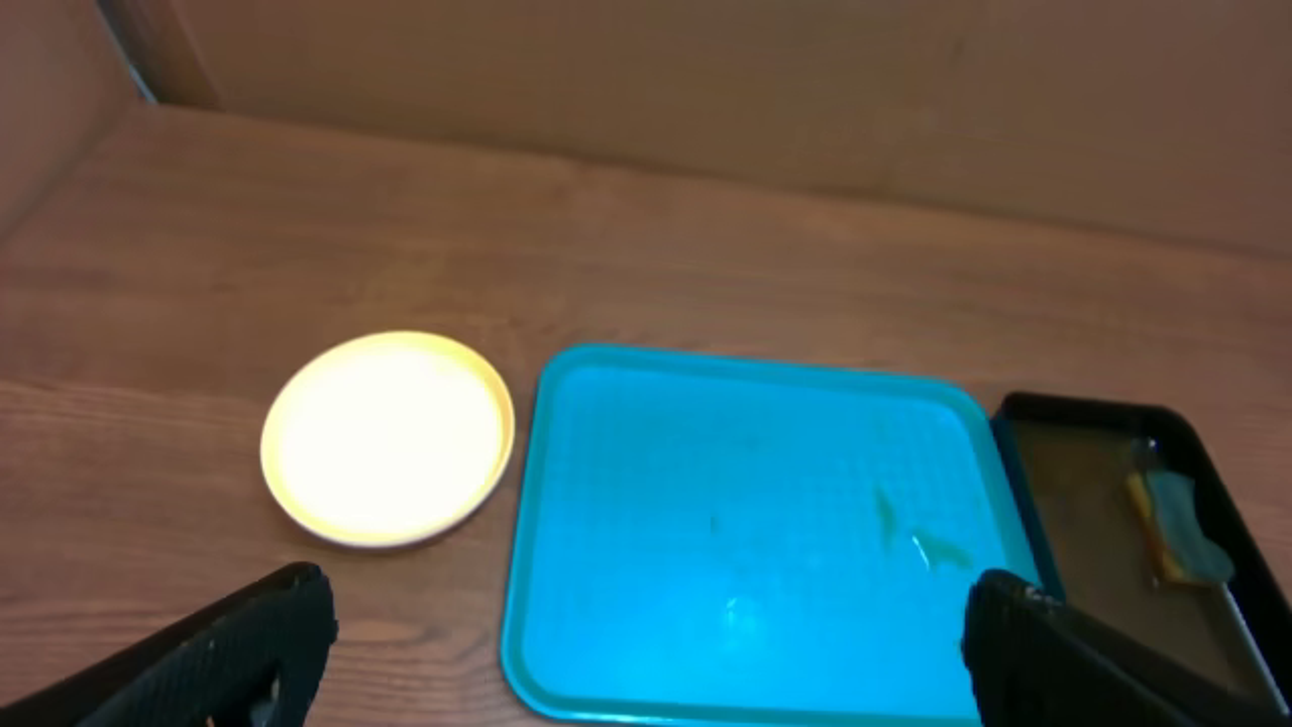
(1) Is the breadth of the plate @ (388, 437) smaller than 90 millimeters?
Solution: no
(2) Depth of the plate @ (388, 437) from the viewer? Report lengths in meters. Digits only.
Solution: 0.523
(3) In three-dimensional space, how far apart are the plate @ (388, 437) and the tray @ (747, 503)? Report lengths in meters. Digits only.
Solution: 0.294
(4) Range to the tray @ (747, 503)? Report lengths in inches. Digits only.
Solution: 20.9
